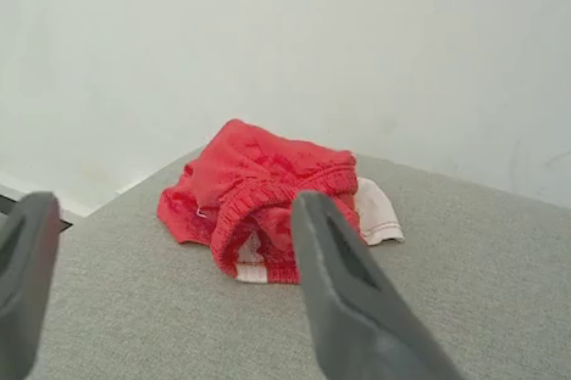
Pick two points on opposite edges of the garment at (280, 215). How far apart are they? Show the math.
Physical span ≈ 9.3 cm
Endpoints: (262, 282), (302, 141)
Apparent span = √((302 − 262)² + (282 − 141)²) = 147 px
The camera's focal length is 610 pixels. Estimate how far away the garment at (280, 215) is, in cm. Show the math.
Distance = focal length × physical span ÷ apparent span = 610 × 9.3 ÷ 147 = 38.6 cm
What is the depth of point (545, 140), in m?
0.638
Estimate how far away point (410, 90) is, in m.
0.696
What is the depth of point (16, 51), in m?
1.015
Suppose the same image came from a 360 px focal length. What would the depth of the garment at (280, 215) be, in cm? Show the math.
Distance = focal length × physical span ÷ apparent span = 360 × 9.3 ÷ 147 = 22.8 cm
